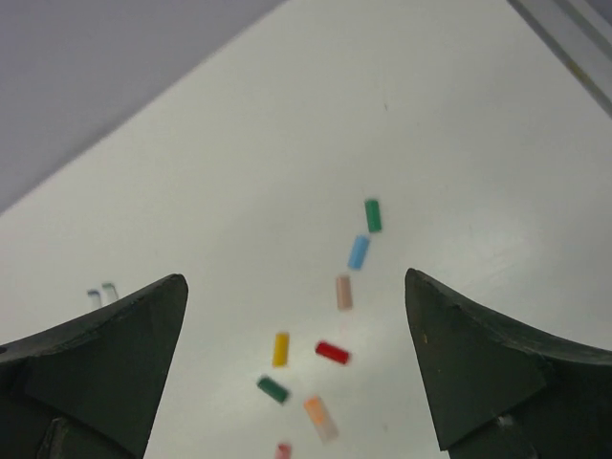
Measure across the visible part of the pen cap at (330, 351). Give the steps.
True span ≈ 3.2 cm
Edge pixels: (317, 345), (349, 359)
Span in pixels = √((349 - 317)² + (359 - 345)²) = 35 px
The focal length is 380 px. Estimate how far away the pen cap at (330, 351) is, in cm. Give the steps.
Depth = focal length × true span / span in pixels = 380 × 3.2 / 35 = 34.7 cm
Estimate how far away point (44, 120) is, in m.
0.451
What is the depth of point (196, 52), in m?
0.457
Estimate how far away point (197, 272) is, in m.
0.412
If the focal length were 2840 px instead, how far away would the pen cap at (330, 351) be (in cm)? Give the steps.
Depth = focal length × true span / span in pixels = 2840 × 3.2 / 35 = 259.7 cm
